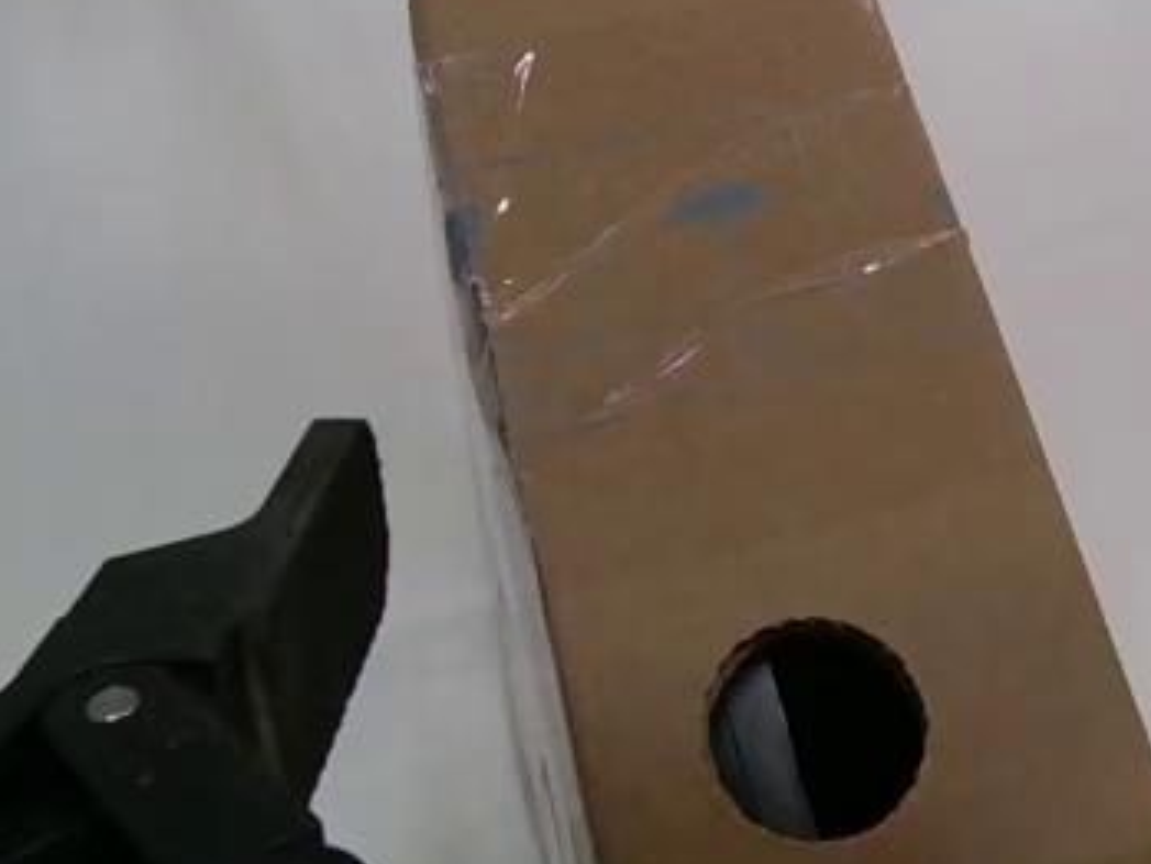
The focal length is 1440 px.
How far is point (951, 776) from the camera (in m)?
0.12
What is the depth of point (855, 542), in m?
0.13
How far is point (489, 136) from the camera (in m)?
0.15
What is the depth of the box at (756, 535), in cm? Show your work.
True span ≈ 4.9 cm
Edge pixels: (538, 588), (1048, 466)
Apparent span = √((1048 - 538)² + (588 - 466)²) = 524 px
Distance = focal length × true span / apparent span = 1440 × 4.9 / 524 = 13.5 cm
